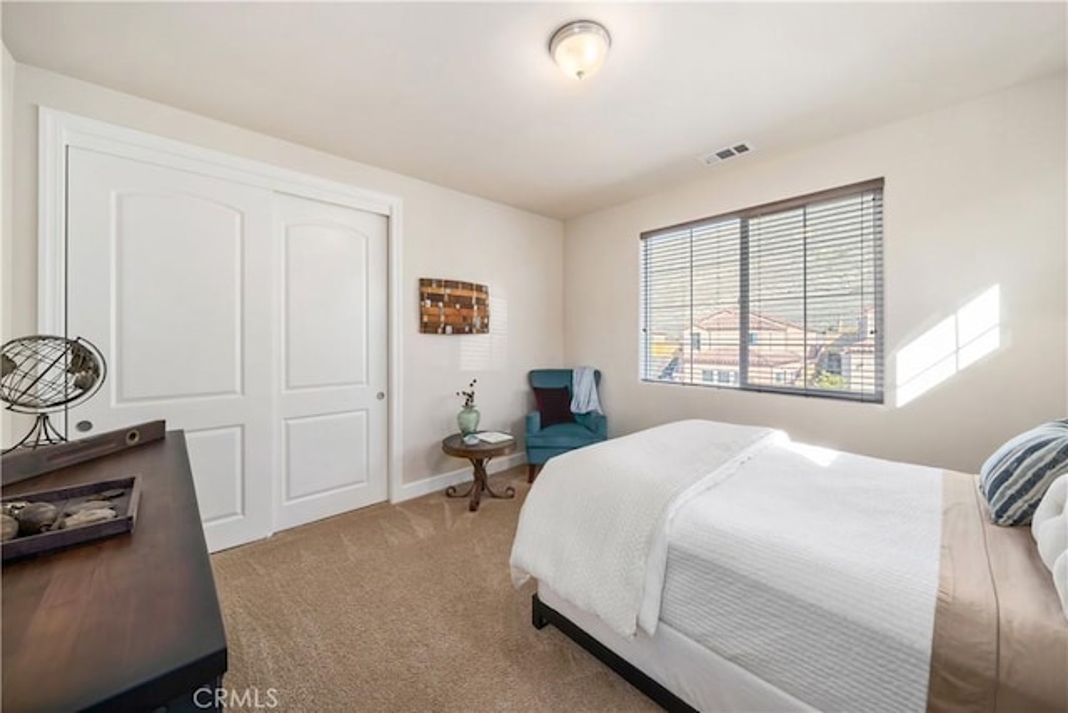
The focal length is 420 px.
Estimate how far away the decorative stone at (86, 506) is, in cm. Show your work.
Edges: (65, 511), (113, 502)
Actual size ~ 10.4 cm
Size in pixels = sqrt((113 - 65)**2 + (511 - 502)**2) = 49 px
Distance = focal length * actual size / size in pixels = 420 * 10.4 / 49 = 89.1 cm
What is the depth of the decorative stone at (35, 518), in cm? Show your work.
Edges: (15, 516), (60, 516)
Actual size ~ 8.6 cm
Size in pixels = 60 - 15 = 45 px
Distance = focal length * actual size / size in pixels = 420 * 8.6 / 45 = 80.3 cm
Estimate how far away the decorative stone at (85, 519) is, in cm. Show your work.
Edges: (61, 522), (116, 511)
Actual size ~ 10.8 cm
Size in pixels = sqrt((116 - 61)**2 + (522 - 511)**2) = 56 px
Distance = focal length * actual size / size in pixels = 420 * 10.8 / 56 = 81.0 cm
